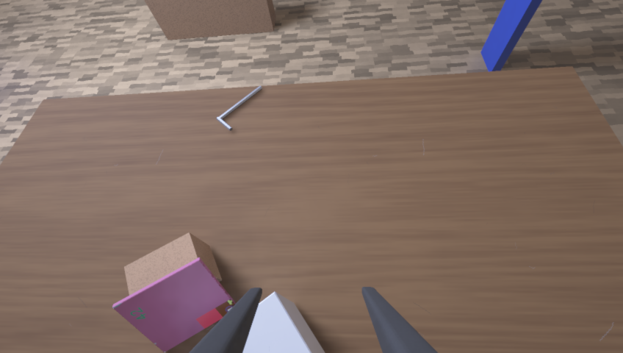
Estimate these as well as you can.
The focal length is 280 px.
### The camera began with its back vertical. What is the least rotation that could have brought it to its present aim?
60°

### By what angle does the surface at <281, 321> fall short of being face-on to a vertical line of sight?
0°

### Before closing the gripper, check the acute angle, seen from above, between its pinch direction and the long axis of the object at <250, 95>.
45°

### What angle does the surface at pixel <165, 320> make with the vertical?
33°

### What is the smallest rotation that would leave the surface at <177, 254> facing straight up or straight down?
0°

